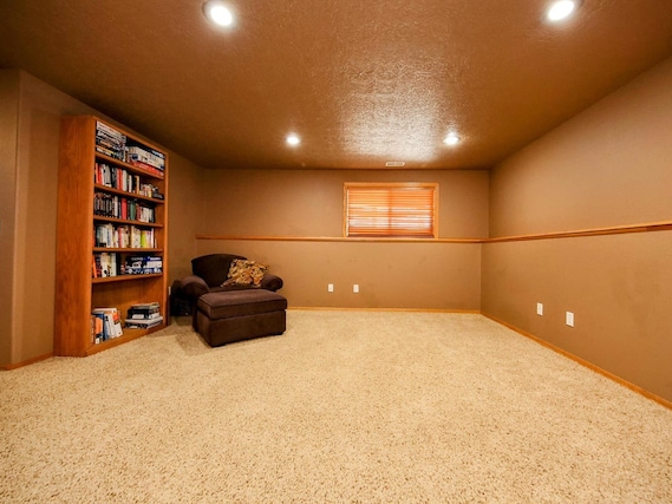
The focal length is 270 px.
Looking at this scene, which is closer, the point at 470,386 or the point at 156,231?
the point at 470,386

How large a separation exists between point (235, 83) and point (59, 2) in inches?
37.3

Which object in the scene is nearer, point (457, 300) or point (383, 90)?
point (383, 90)

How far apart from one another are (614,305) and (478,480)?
184 cm

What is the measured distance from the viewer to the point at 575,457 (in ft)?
3.80

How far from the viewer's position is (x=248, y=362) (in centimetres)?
226

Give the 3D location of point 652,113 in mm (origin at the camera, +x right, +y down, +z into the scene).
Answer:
(2187, -952, 1730)

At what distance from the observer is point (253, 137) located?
10.6ft

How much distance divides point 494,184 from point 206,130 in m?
3.98

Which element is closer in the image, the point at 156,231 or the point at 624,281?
the point at 624,281

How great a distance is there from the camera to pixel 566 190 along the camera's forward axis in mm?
2508

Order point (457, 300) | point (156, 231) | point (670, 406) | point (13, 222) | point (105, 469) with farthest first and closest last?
point (457, 300) > point (156, 231) > point (13, 222) > point (670, 406) > point (105, 469)

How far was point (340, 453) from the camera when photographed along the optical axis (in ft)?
4.01

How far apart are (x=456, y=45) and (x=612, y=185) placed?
1682 millimetres

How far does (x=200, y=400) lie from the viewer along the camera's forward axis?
1692 mm

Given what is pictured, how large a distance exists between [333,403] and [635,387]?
2.07 m

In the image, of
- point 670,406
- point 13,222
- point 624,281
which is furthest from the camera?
point 13,222

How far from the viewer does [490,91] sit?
212cm

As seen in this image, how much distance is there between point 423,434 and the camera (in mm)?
1328

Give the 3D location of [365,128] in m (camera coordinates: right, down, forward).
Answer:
(0.33, -1.32, 2.86)

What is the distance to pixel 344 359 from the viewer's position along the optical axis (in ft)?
7.60

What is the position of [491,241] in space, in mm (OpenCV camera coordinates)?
(2287, -154, 3798)

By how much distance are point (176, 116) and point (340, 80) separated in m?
1.79
